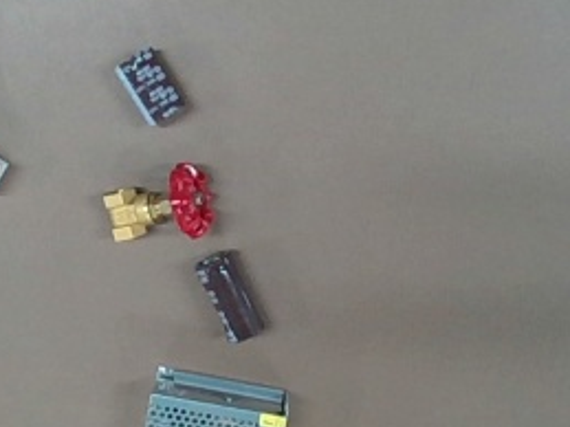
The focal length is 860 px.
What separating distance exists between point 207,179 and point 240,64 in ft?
0.275

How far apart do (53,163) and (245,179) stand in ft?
0.454

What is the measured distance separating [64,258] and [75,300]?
0.033m

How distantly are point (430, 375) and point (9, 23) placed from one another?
396mm

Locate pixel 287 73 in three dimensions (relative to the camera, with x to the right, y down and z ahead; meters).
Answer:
(0.000, -0.097, 0.599)

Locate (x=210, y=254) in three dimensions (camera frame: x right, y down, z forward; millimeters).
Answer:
(-55, 30, 619)

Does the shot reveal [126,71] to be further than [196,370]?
No

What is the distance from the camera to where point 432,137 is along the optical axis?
1.996ft

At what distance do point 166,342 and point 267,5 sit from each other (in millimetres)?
254

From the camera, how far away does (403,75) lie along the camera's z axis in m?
0.601

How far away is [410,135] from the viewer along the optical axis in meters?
0.608

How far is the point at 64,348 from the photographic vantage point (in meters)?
0.631

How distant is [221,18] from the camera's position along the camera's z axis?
1.941 ft

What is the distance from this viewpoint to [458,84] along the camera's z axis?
1.976 ft

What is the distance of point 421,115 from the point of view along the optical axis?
0.606 metres

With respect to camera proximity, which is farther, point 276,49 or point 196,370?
point 196,370

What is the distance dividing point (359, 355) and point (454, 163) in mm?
156

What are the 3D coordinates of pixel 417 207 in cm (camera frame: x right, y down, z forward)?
(9.3, -0.4, 61.7)

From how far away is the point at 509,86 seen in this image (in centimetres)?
60.3

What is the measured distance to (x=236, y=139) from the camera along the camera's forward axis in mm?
606
